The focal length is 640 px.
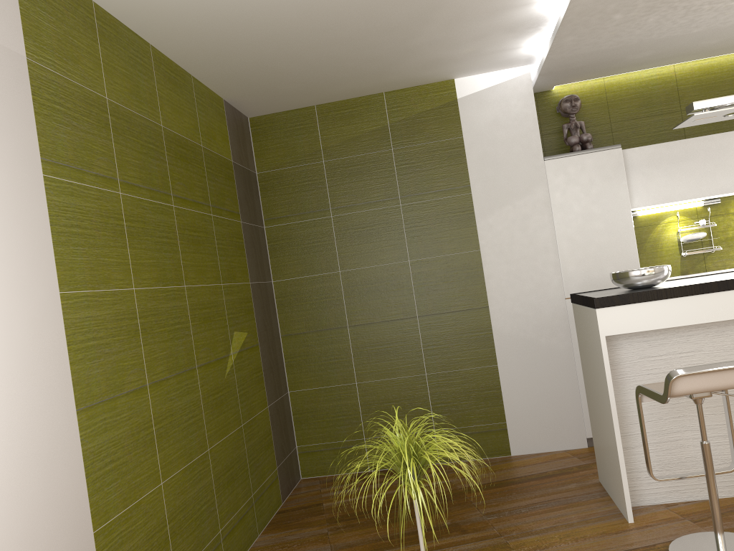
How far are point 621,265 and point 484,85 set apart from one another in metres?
1.61

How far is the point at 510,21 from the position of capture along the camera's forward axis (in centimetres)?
368

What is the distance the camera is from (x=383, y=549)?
330 cm

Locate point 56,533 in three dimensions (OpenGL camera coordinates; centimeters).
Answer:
(-98, -82, -201)

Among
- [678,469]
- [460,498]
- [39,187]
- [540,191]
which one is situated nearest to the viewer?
[39,187]

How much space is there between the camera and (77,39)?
2572mm

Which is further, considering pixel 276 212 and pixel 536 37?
pixel 276 212

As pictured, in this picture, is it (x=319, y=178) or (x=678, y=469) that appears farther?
(x=319, y=178)

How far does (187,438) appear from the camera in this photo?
9.87 ft

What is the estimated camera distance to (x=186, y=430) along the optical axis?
3008 millimetres

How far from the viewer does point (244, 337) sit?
399cm

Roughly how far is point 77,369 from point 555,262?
10.9ft

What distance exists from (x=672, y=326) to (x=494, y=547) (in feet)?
4.60

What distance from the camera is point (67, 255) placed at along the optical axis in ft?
7.49

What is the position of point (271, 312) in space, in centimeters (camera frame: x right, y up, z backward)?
(-70, -27, -465)

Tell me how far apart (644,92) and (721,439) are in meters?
2.77

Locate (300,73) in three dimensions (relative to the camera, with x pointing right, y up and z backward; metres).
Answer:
(-0.42, 1.28, -4.02)

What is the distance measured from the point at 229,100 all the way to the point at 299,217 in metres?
0.98

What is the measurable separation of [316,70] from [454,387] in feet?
7.84

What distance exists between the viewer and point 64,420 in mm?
2131

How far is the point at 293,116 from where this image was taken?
4772mm

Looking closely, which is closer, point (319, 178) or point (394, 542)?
point (394, 542)

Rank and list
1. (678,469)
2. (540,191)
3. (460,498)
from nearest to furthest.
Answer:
(678,469) < (460,498) < (540,191)
